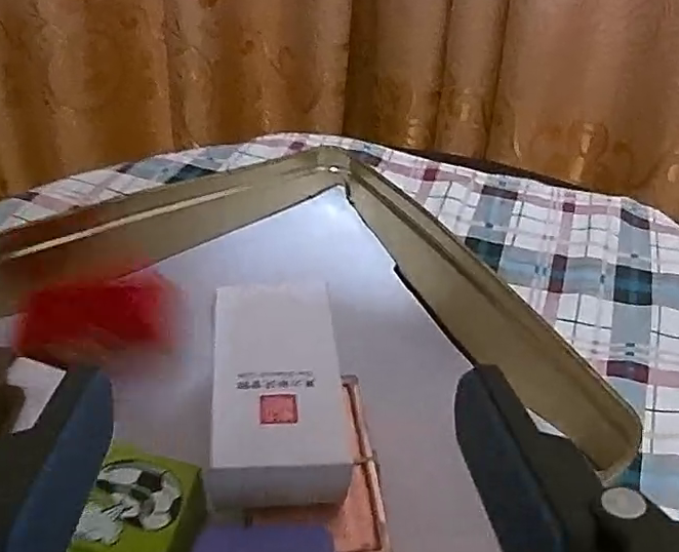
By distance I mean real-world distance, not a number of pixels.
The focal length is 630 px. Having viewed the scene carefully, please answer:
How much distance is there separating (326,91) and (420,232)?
329 mm

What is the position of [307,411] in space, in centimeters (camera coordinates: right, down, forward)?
(-0.9, 4.0, 18.3)

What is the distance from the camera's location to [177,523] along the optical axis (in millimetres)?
167

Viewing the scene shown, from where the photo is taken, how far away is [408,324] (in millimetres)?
267

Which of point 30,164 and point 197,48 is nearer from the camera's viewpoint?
point 197,48

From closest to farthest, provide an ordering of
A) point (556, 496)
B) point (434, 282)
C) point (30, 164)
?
point (556, 496) → point (434, 282) → point (30, 164)

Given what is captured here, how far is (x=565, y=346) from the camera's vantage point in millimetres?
206

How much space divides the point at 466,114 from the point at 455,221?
0.231 m

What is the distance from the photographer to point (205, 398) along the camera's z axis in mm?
233

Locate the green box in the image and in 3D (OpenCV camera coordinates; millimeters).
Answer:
(142,514), at (-55, 70, 167)

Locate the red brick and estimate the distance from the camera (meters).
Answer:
(101, 314), 0.234 meters

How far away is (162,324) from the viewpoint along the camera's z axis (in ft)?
0.824

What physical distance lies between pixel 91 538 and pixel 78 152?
2.123ft

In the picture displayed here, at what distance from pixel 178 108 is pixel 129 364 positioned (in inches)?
16.33

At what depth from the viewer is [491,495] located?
0.097 meters

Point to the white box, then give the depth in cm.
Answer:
(275, 391), 18.9 cm

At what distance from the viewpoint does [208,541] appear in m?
0.159

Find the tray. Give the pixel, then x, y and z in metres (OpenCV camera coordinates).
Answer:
(531, 334), at (0.070, 0.022, 0.220)

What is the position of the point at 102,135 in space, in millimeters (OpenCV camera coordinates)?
(-289, -168, 717)

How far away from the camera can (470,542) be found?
198 mm

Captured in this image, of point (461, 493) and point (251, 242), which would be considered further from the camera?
point (251, 242)
